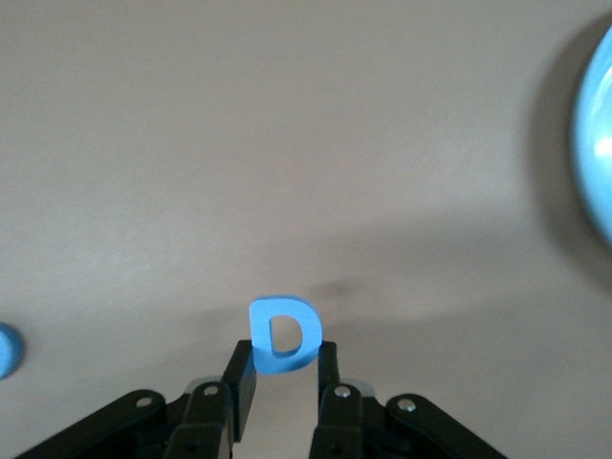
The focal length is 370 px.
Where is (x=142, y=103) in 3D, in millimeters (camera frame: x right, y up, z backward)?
(-98, 76, -215)

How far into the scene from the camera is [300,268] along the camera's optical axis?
215 mm

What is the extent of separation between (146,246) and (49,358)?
0.273ft

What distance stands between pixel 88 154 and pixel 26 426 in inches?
6.17

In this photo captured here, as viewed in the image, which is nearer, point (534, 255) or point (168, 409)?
point (168, 409)

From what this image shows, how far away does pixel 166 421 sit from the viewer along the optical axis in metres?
0.11

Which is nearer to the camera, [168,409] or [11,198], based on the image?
[168,409]

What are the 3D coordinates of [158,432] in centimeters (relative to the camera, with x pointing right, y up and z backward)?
(-4.3, -5.7, -10.6)

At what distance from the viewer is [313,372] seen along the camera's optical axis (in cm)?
21.3

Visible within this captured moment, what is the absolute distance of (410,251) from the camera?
21.8 centimetres

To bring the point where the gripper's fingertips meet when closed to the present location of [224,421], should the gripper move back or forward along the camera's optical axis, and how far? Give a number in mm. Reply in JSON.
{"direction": "back", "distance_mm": 60}

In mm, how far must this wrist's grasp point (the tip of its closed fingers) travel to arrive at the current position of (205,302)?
72

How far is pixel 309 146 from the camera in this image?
0.716 ft

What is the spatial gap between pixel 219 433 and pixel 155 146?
17.2cm

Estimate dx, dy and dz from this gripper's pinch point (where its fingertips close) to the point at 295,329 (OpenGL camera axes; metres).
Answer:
(0.003, 0.007, -0.049)

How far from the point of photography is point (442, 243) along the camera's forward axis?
21.9cm

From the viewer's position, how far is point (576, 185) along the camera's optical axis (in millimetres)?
224

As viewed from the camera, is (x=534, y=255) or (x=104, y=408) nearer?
(x=104, y=408)

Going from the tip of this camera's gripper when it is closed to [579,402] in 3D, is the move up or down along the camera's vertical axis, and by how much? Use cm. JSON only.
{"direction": "down", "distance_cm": 3.8}

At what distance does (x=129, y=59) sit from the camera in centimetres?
21.6

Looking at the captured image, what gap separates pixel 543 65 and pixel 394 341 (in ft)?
0.63

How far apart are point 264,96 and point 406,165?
94 millimetres

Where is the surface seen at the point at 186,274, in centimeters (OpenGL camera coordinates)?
(-7.0, -2.4, -21.3)

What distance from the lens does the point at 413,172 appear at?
22.0 cm

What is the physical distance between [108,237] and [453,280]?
0.20 metres
